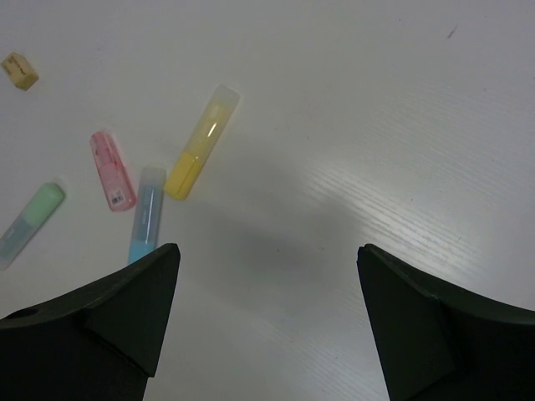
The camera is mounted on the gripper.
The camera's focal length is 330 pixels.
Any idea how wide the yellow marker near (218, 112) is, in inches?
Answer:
roughly 0.9 inches
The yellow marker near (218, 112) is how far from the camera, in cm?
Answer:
The depth is 30.9 centimeters.
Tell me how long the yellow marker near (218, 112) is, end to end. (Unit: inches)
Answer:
4.5 inches.
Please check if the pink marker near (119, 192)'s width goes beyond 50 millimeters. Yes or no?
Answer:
No.
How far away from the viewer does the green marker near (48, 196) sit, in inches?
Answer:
The depth is 13.2 inches.
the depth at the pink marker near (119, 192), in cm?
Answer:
It's 32.4 centimeters away.
